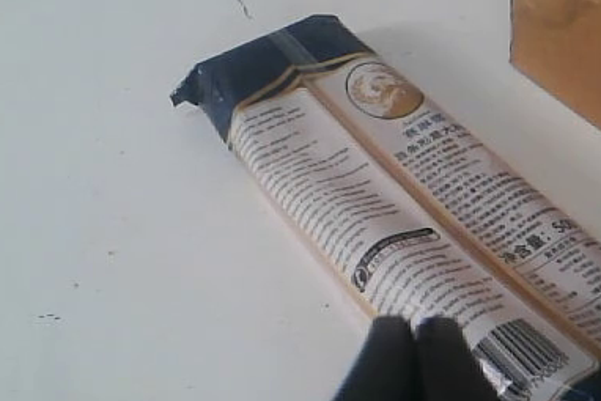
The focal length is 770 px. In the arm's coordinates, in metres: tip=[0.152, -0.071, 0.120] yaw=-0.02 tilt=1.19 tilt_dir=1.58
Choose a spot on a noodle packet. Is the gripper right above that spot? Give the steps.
Noodle packet: pixel (455, 219)
Going straight down, the gripper lands: below the picture
Gap right in the picture ≈ 0.008 m
Gap up in the picture ≈ 0.128 m
Picture right, in the arm's axes = (cos(yaw), sin(yaw)) = (cos(-0.02), sin(-0.02)) = (1.000, -0.020)
Picture up, in the arm's axes = (-sin(yaw), cos(yaw)) = (0.020, 1.000)
Move = gap right × picture right + gap up × picture up = 0.008 × (1.000, -0.020) + 0.128 × (0.020, 1.000) = (0.011, 0.128) m
New position = tip + move = (0.152, -0.071) + (0.011, 0.128) = (0.163, 0.057) m
Distance to move = √(0.011² + 0.128²) = 0.128 m
Lined up (within 0.02 m)? 0.128 ≥ 0.02, so no
